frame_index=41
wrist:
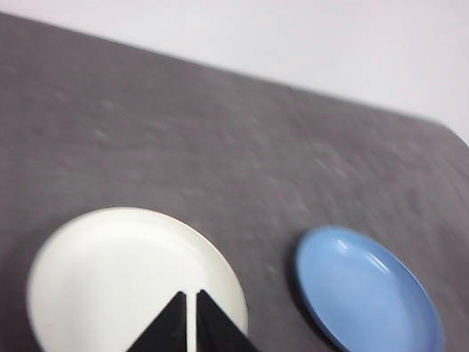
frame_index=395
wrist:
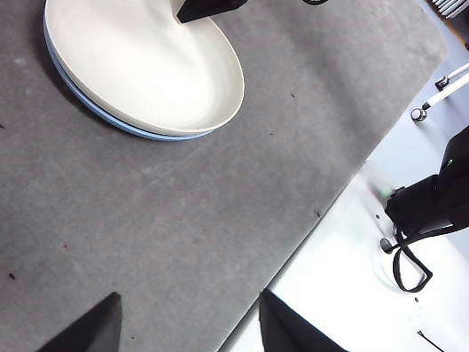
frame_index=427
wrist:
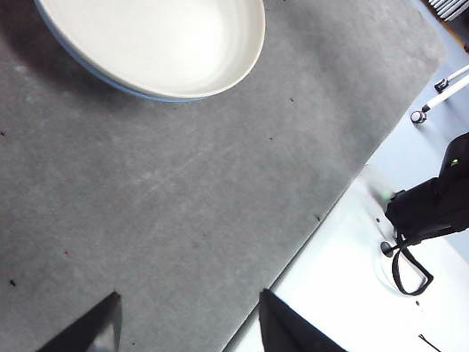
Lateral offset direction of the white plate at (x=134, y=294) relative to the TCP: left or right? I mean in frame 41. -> Left.
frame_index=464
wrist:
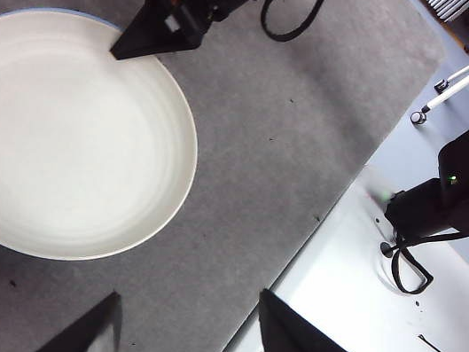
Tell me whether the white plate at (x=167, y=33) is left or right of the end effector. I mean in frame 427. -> Left.
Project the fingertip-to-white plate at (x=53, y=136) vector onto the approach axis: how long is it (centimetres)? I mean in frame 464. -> 23 centimetres.
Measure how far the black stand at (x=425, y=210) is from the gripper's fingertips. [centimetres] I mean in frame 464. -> 44 centimetres.
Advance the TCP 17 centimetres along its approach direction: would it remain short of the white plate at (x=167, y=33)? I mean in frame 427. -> Yes.
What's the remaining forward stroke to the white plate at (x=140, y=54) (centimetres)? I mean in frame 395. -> 34 centimetres.
